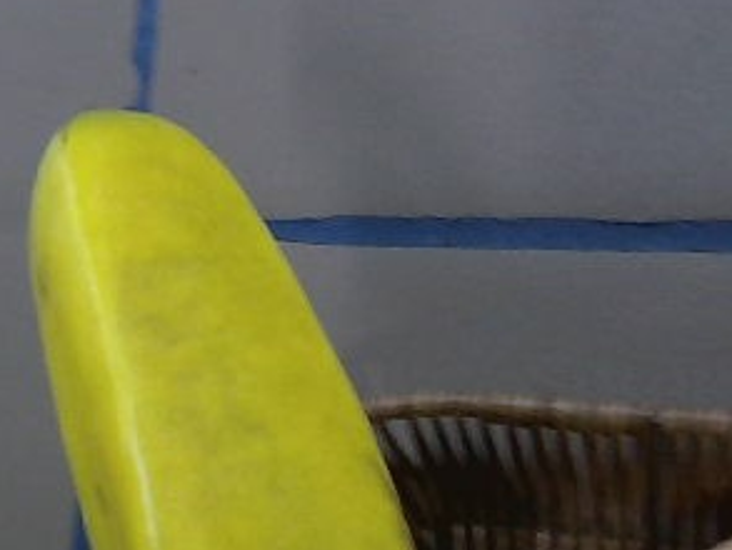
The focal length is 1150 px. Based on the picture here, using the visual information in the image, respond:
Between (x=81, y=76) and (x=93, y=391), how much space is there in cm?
31.4

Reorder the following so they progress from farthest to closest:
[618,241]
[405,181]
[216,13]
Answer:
[216,13] > [405,181] > [618,241]

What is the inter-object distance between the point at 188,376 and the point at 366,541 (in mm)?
28

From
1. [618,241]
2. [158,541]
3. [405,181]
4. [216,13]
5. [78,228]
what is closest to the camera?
[158,541]

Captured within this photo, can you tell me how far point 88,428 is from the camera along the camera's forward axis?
13.4cm

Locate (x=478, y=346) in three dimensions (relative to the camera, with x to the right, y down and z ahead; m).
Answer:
(0.034, 0.022, 0.363)

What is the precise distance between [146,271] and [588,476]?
206 millimetres

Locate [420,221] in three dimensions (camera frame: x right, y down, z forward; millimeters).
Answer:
(17, -17, 377)

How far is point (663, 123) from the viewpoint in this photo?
1.185 ft

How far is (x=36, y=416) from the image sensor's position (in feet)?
1.322

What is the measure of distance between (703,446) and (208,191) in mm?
187

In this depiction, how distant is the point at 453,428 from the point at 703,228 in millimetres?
97

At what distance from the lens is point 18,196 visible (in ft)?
1.391

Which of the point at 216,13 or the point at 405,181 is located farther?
the point at 216,13

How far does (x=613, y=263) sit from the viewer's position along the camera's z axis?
357 mm

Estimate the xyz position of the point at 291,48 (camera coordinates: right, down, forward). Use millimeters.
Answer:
(-26, -78, 403)

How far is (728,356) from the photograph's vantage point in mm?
343

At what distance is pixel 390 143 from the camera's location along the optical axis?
38.5 centimetres

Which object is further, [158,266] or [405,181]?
[405,181]

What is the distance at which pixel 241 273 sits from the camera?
14.7cm

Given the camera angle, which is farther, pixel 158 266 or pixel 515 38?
pixel 515 38

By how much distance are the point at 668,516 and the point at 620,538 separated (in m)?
0.016

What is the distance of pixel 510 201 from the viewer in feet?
1.212
